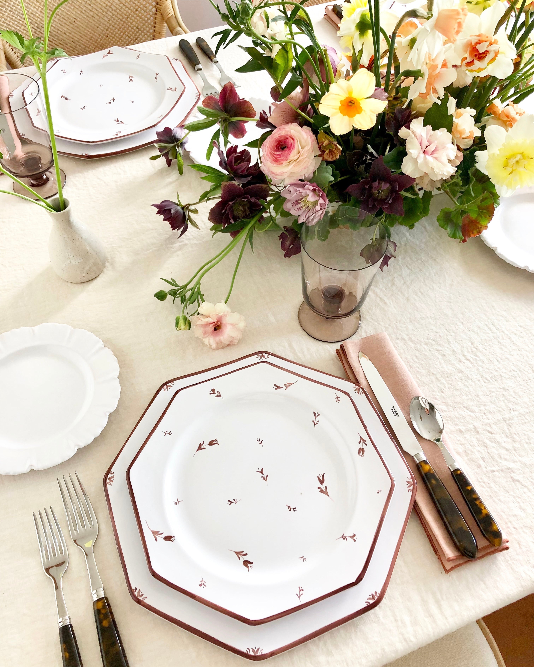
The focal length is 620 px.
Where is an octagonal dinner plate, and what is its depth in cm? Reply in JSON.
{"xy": [259, 493], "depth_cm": 54.0}
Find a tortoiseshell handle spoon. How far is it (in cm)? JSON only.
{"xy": [468, 492], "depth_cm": 53.4}
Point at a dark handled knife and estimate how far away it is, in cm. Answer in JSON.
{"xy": [422, 462], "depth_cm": 54.6}
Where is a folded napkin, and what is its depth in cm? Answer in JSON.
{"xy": [430, 449], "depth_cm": 56.3}
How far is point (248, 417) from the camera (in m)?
0.580
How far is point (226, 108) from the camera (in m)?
0.569
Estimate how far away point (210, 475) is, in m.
0.549
